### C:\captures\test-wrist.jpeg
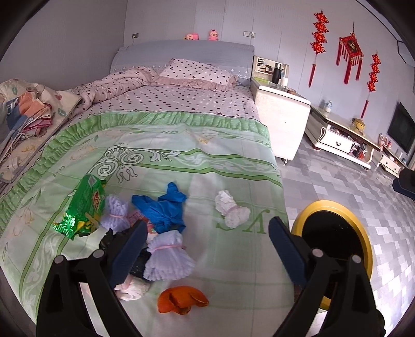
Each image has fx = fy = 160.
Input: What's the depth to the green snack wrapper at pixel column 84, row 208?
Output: 8.1 inches
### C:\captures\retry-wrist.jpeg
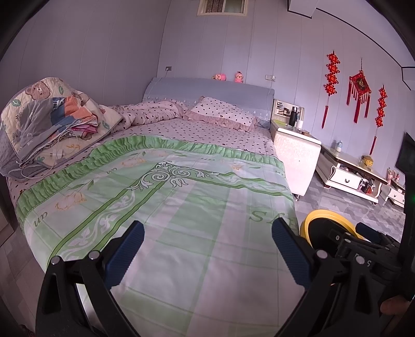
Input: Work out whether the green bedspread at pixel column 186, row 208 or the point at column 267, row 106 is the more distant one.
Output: the point at column 267, row 106
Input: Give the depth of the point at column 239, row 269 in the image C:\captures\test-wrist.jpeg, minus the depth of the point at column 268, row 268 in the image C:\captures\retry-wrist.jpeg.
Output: -1.8 inches
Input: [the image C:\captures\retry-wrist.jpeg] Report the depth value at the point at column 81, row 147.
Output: 26.7 inches
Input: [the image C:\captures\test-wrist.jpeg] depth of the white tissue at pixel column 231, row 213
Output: 11.2 inches
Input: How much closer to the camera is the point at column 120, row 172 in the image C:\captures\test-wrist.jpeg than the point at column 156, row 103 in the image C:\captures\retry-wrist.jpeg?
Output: 52.5 inches
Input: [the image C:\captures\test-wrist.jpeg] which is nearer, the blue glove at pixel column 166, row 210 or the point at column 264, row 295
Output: the point at column 264, row 295
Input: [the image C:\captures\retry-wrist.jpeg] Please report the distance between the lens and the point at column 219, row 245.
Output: 12.9 inches
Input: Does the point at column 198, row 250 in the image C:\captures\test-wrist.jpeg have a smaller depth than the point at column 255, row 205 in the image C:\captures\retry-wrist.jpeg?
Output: yep
